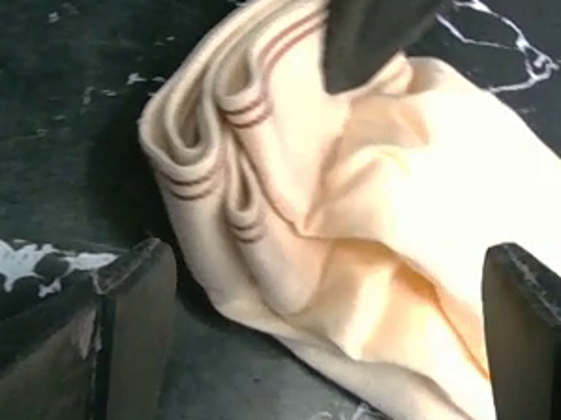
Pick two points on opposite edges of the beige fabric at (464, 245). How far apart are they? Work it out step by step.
Physical size ≈ 8.5 cm
Opposite edges: (358, 397), (538, 140)
Size in pixels = √((538 - 358)² + (397 - 140)²) = 314 px
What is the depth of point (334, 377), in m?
0.20
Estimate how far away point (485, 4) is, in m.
0.26
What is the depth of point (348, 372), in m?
0.19
